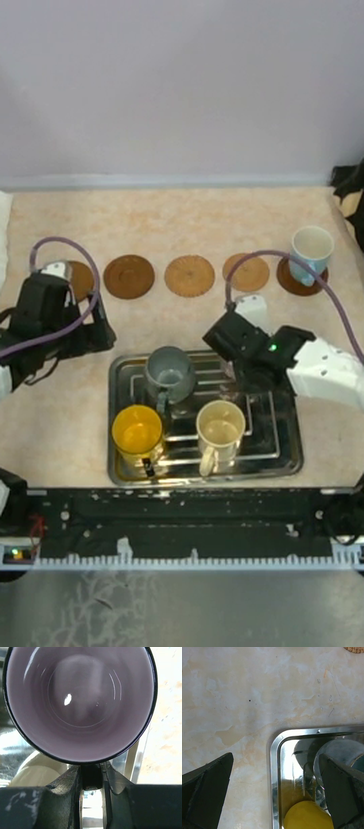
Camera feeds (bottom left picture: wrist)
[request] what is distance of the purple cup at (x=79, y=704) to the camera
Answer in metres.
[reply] approx. 0.125 m
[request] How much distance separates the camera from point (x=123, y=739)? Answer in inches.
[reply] approx. 3.8 in
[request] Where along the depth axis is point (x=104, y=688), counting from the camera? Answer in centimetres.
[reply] approx. 12.1 cm
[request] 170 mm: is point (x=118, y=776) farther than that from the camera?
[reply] no
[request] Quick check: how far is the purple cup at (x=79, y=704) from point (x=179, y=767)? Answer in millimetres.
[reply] approx. 204 mm
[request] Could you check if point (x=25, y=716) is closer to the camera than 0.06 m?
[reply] no
